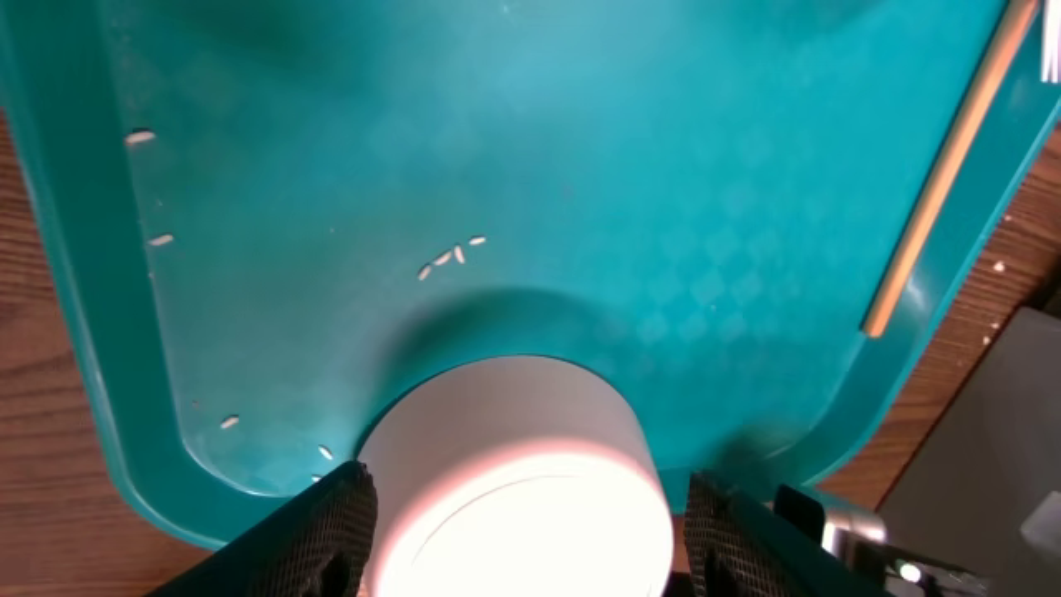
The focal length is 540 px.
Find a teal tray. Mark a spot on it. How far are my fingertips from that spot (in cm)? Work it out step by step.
Where the fingertips would meet: at (527, 490), depth ≈ 9.5 cm
Teal tray: at (675, 146), depth ≈ 16.9 cm
Ahead = object depth - fingertip depth = 16.9 - 9.5 = 7.4 cm
Right of the fingertips ≈ 4.6 cm
Down from the fingertips ≈ -8.2 cm
Straight-line distance = √(ahead² + right² + down²) = √(7.4² + 4.6² + (-8.2)²) = 12.0 cm
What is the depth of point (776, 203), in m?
0.19
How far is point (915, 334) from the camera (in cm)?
22.4
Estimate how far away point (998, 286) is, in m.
0.25
